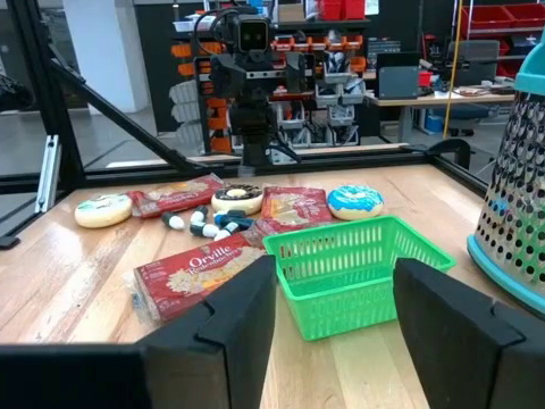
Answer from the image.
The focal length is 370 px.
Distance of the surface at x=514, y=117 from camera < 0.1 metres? no
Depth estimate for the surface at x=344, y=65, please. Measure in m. 2.14
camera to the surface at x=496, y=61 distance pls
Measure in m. 3.01
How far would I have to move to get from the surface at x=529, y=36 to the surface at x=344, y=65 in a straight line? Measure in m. 3.33
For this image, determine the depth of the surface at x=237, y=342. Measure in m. 0.07
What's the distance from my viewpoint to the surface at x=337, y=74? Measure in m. 2.14
